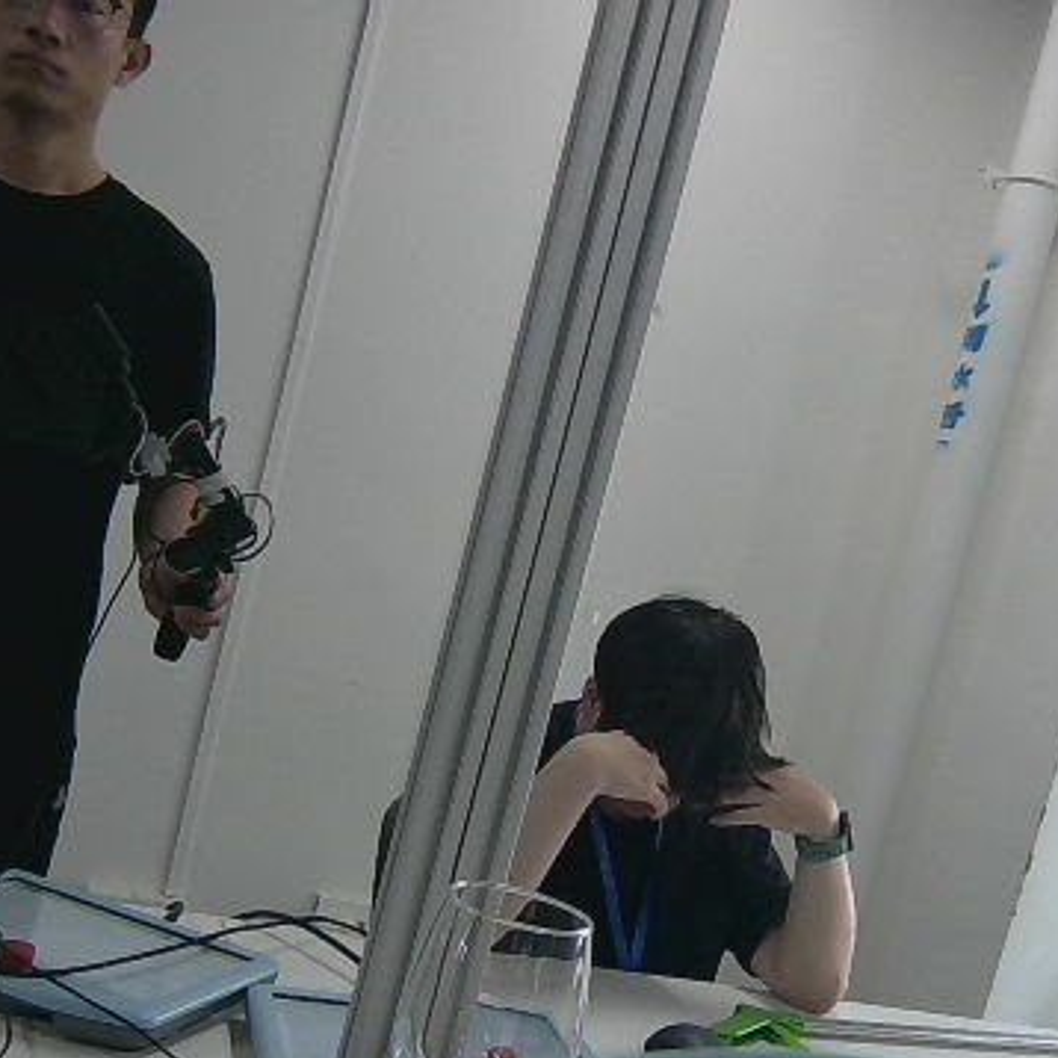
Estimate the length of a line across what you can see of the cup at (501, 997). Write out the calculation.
True size ~ 7.4 cm
Edges: (403, 989), (585, 1005)
Size in pixels = sqrt((585 - 403)**2 + (1005 - 989)**2) = 183 px
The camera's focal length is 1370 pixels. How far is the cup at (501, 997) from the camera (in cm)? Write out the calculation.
Depth = focal length * true size / size in pixels = 1370 * 7.4 / 183 = 55.4 cm
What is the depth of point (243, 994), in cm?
115.0
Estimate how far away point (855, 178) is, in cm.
285.3
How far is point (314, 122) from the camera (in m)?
2.43
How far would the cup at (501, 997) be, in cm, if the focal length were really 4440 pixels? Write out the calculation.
Depth = focal length * true size / size in pixels = 4440 * 7.4 / 183 = 179.5 cm
